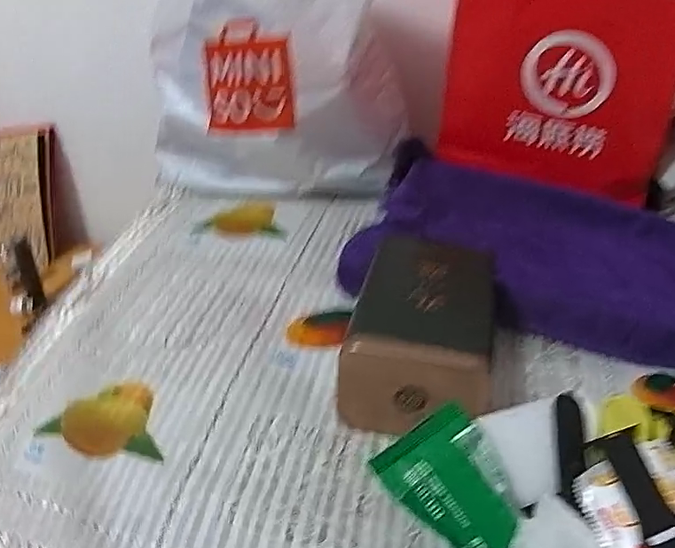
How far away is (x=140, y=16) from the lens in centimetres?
63.2

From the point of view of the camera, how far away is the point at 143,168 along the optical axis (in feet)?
2.463

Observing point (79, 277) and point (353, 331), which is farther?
point (79, 277)

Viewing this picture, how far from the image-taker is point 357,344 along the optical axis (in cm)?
27.4

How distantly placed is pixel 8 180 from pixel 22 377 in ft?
1.817

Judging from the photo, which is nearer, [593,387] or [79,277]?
[593,387]

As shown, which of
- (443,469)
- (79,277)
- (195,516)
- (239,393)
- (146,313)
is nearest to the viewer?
(443,469)

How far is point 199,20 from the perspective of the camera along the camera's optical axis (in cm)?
43.7

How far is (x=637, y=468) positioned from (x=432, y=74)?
1.664 feet

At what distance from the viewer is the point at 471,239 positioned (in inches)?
18.60

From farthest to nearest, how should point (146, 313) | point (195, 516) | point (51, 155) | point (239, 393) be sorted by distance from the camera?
1. point (51, 155)
2. point (146, 313)
3. point (239, 393)
4. point (195, 516)

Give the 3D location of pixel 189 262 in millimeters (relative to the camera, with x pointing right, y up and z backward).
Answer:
(-123, 13, -444)

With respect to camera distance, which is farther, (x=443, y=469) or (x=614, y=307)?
(x=614, y=307)

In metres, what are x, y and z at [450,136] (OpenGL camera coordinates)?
(0.109, 0.144, -0.538)

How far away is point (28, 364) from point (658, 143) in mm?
587

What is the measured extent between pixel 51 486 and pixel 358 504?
6.86 inches

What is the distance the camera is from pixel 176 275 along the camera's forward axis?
43.1cm

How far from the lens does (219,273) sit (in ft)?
1.421

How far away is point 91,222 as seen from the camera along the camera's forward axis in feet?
2.673

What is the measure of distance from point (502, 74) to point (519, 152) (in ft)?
0.275

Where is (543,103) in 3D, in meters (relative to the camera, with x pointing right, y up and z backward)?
(0.190, 0.175, -0.489)

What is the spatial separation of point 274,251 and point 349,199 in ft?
0.386

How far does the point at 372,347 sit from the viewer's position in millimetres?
272
